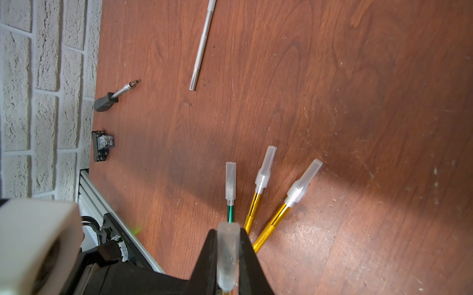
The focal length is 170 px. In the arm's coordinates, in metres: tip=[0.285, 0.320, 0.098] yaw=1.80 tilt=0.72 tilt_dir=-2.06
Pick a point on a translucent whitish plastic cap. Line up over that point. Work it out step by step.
Translucent whitish plastic cap: at (298, 189)
Going straight down, the gripper lands at: (277, 197)
Error right in the image ~ 0.022 m
Error up in the image ~ 0.013 m
Image right, in the arm's axes = (cos(yaw), sin(yaw)) = (cos(1.80), sin(1.80)) = (-0.227, 0.974)
Image up, in the arm's axes = (-sin(yaw), cos(yaw)) = (-0.974, -0.227)
Move = error right * image right + error up * image up = 0.022 * (-0.227, 0.974) + 0.013 * (-0.974, -0.227) = (-0.018, 0.018) m
Goal = tip + move = (0.285, 0.320) + (-0.018, 0.018) = (0.267, 0.338) m
Length of the move = sqrt((-0.018)**2 + 0.018**2) = 0.025 m
Lined up before moving (within 0.02 m)? 0.025 >= 0.02, so no
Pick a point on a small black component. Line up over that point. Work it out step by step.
Small black component: at (102, 139)
Going straight down, the gripper lands at: (277, 197)
Error right in the image ~ -0.390 m
Error up in the image ~ 0.055 m
Image right, in the arm's axes = (cos(yaw), sin(yaw)) = (cos(1.80), sin(1.80)) = (-0.227, 0.974)
Image up, in the arm's axes = (-sin(yaw), cos(yaw)) = (-0.974, -0.227)
Move = error right * image right + error up * image up = -0.390 * (-0.227, 0.974) + 0.055 * (-0.974, -0.227) = (0.035, -0.392) m
Goal = tip + move = (0.285, 0.320) + (0.035, -0.392) = (0.320, -0.072) m
Length of the move = sqrt(0.035**2 + (-0.392)**2) = 0.394 m
Lined up before moving (within 0.02 m)? 0.394 >= 0.02, so no
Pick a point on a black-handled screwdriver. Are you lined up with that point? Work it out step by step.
Black-handled screwdriver: at (104, 102)
Going straight down, the gripper lands at: (277, 197)
Error right in the image ~ -0.380 m
Error up in the image ~ 0.131 m
Image right, in the arm's axes = (cos(yaw), sin(yaw)) = (cos(1.80), sin(1.80)) = (-0.227, 0.974)
Image up, in the arm's axes = (-sin(yaw), cos(yaw)) = (-0.974, -0.227)
Move = error right * image right + error up * image up = -0.380 * (-0.227, 0.974) + 0.131 * (-0.974, -0.227) = (-0.041, -0.400) m
Goal = tip + move = (0.285, 0.320) + (-0.041, -0.400) = (0.244, -0.080) m
Length of the move = sqrt((-0.041)**2 + (-0.400)**2) = 0.402 m
Lined up (within 0.02 m)? 0.402 >= 0.02, so no
